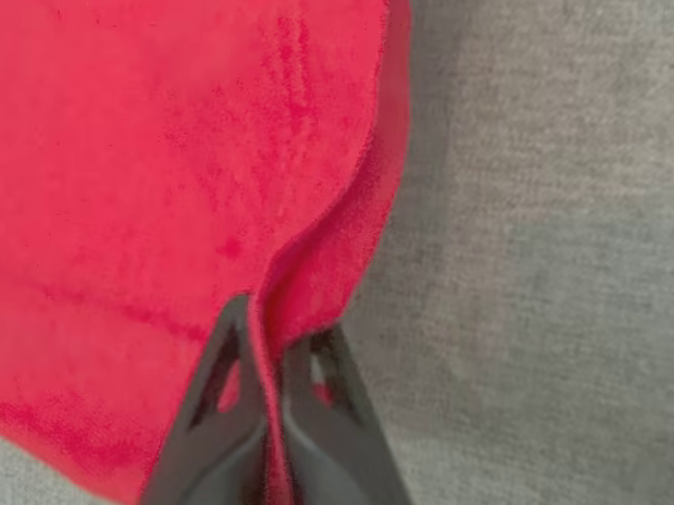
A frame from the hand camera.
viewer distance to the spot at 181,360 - 14 cm
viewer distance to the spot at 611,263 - 13 cm
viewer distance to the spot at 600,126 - 13 cm
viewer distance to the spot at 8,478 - 18 cm
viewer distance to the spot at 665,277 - 13 cm
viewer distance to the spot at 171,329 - 14 cm
